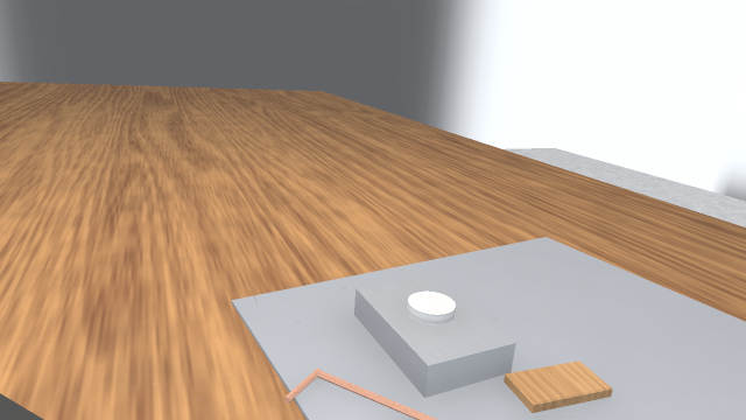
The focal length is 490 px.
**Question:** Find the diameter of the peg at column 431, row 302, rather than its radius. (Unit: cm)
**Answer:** 3.0

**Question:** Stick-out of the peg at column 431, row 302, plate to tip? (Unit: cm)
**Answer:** 0.7

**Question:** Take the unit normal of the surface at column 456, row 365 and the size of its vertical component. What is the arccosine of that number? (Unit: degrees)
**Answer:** 90

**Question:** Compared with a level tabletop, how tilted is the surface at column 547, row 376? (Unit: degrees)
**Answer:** 0

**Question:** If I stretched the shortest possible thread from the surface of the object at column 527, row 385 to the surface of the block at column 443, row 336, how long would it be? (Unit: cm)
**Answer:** 0.6

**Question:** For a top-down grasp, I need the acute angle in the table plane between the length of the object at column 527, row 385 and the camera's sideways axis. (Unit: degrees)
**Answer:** 19

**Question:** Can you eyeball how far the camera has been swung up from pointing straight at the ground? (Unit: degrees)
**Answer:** 72

